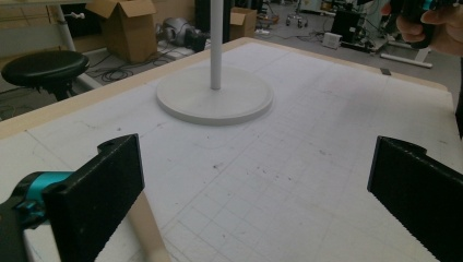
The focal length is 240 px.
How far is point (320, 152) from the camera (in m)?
0.32
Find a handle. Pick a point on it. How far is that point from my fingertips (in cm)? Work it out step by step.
Where the fingertips would meet: pixel (251, 146), depth ~ 11.4 cm
Handle: pixel (145, 229), depth ~ 21.3 cm
Forward = object depth - fingertip depth = 21.3 - 11.4 = 9.9 cm
Right of the fingertips ~ -8.7 cm
Down from the fingertips ~ 8.2 cm
Distance = sqrt(forward**2 + right**2 + down**2) = sqrt(9.9**2 + (-8.7)**2 + 8.2**2) = 15.5 cm
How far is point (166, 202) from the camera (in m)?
0.24
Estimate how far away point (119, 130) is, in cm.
33.1
